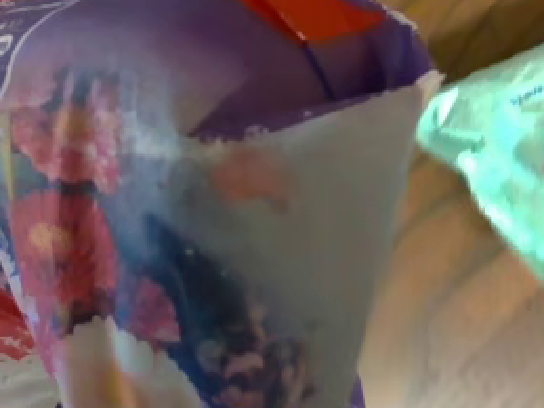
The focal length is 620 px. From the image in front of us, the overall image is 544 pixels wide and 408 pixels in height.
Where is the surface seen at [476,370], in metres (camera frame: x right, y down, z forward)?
(0.064, 0.053, 0.212)

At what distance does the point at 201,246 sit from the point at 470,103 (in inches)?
5.72

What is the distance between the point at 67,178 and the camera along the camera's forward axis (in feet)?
0.197

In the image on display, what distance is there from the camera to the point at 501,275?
0.210 meters

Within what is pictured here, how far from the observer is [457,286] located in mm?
210

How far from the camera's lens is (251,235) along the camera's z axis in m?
0.058

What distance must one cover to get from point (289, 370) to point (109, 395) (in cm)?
1.8

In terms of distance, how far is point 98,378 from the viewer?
2.44 inches

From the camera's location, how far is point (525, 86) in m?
0.182

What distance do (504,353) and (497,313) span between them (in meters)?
0.013

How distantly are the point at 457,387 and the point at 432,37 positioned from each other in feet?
0.367

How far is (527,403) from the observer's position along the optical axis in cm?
21.5

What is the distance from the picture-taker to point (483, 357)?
0.212 meters

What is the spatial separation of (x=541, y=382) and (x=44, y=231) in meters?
0.194

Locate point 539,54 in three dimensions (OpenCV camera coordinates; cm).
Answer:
(7.3, -4.2, 18.2)

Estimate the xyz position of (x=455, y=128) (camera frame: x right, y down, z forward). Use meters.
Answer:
(0.052, -0.022, 0.188)

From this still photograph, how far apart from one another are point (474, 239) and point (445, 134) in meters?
0.039

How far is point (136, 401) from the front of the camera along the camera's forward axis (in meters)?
0.061
